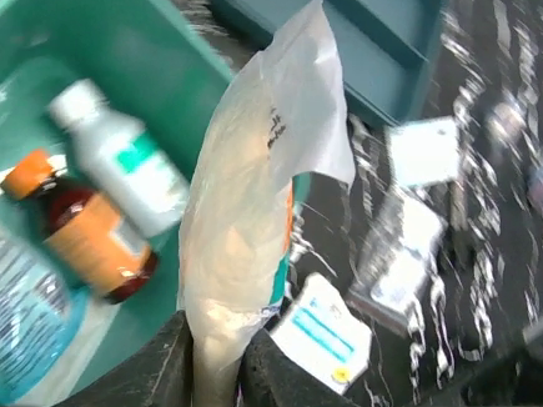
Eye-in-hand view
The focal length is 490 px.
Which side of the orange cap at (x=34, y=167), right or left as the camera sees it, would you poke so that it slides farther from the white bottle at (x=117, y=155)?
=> right
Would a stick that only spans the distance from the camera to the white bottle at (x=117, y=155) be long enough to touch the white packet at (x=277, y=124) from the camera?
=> yes
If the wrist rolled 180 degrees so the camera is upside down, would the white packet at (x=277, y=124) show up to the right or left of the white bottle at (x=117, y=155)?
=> left
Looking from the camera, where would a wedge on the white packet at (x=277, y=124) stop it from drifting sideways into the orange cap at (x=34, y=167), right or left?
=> left
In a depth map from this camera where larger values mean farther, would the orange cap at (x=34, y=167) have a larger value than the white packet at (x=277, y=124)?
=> yes
